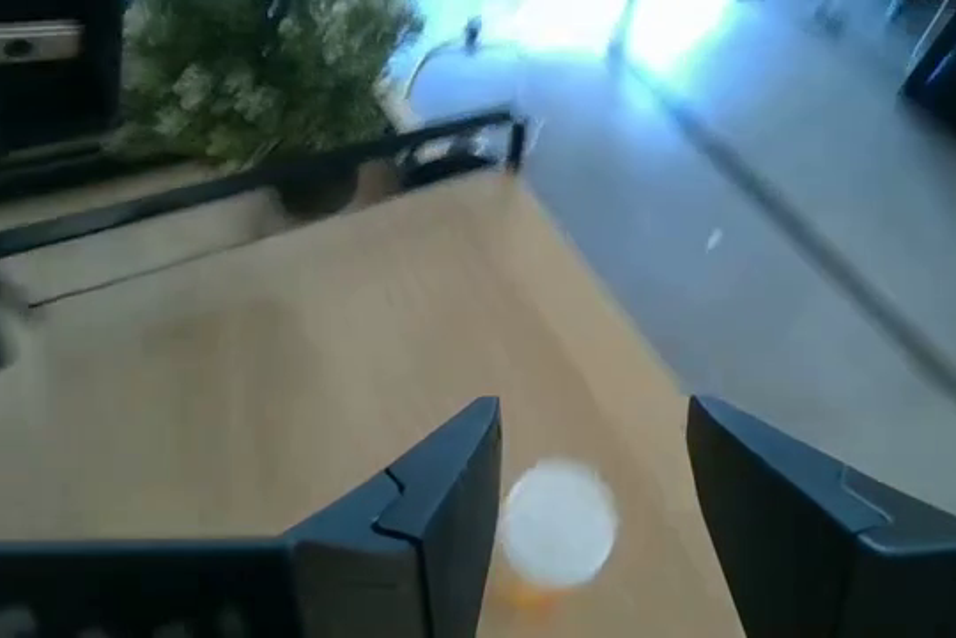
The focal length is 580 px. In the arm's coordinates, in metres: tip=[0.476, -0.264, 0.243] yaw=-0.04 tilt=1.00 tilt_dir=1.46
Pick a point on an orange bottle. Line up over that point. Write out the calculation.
Orange bottle: pixel (551, 534)
Where the gripper would land: (577, 480)
Gap right in the picture ≈ -0.007 m
Gap up in the picture ≈ -0.012 m
Picture right, in the arm's axes = (cos(yaw), sin(yaw)) = (cos(-0.04), sin(-0.04)) = (0.999, -0.040)
Picture up, in the arm's axes = (-sin(yaw), cos(yaw)) = (0.040, 0.999)
Move = gap right × picture right + gap up × picture up = -0.007 × (0.999, -0.040) + (-0.012) × (0.040, 0.999) = (-0.007, -0.012) m
Goal = tip + move = (0.476, -0.264) + (-0.007, -0.012) = (0.469, -0.276) m
Length of the move = √((-0.007)² + (-0.012)²) = 0.014 m
Lined up already (within 0.02 m)? 0.014 < 0.02, so yes
